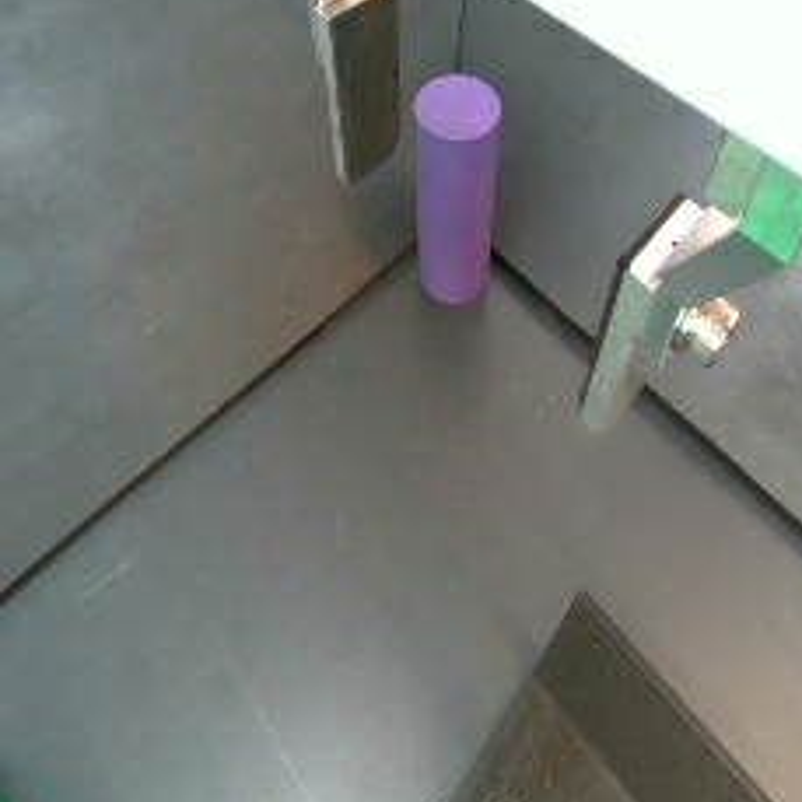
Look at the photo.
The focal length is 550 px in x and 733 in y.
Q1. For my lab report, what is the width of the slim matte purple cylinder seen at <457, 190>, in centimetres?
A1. I'd put it at 4 centimetres.

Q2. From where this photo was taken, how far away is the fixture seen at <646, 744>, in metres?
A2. The depth is 0.23 metres.

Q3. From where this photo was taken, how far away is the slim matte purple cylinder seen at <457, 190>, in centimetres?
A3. Its depth is about 32 centimetres.

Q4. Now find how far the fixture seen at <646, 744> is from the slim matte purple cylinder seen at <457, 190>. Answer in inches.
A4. Approximately 9 inches.

